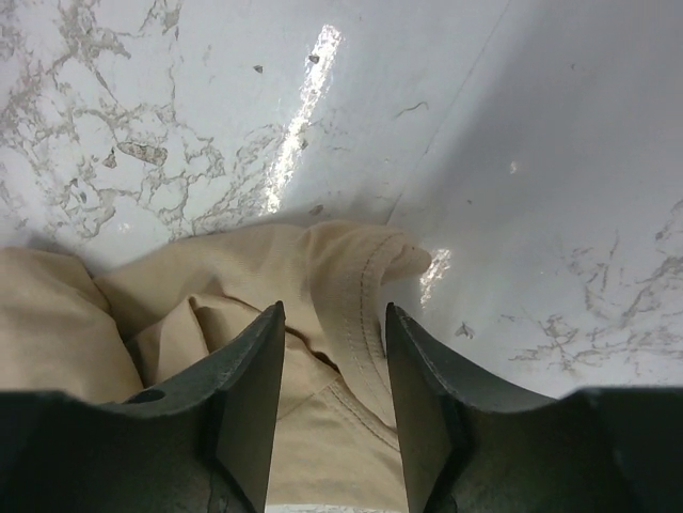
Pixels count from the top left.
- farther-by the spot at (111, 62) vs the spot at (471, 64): 3.7cm.
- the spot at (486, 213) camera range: 16.1cm.
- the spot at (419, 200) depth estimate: 16.5cm.
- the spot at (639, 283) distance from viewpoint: 15.6cm.
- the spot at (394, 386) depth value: 13.0cm.
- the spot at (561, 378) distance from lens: 18.3cm.
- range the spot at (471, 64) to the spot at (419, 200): 5.1cm.
